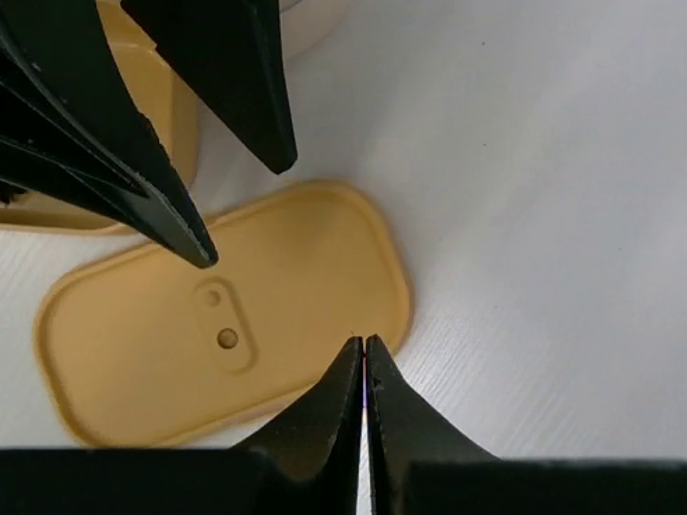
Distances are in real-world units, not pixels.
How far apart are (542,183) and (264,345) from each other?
161mm

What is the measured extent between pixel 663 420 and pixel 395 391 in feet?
0.776

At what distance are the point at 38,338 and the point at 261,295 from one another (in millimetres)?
113

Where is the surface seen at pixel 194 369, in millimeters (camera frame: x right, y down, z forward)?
(-73, 55, 273)

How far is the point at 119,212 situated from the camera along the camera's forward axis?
0.173 meters

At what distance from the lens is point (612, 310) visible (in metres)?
0.271

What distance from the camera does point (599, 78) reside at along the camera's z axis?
27.0 centimetres

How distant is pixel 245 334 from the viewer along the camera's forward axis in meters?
0.271

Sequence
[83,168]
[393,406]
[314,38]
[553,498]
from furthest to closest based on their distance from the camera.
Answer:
[314,38] > [83,168] > [393,406] > [553,498]

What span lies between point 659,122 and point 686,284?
0.084m

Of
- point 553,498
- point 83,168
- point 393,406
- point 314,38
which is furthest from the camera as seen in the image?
point 314,38

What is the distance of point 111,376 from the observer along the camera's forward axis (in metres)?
0.276

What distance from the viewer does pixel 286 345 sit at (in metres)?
0.271

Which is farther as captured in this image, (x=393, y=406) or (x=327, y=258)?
(x=327, y=258)

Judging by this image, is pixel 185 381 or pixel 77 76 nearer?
pixel 77 76

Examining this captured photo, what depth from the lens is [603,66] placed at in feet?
0.886

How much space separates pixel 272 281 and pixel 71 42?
6.75 inches

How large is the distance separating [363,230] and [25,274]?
6.74 inches

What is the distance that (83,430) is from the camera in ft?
0.911

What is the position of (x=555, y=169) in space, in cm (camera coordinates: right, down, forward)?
(10.7, -4.4, 27.2)

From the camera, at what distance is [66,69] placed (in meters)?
0.110

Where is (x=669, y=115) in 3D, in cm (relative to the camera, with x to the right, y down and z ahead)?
(16.6, -7.2, 26.9)

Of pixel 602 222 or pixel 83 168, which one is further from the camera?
pixel 602 222
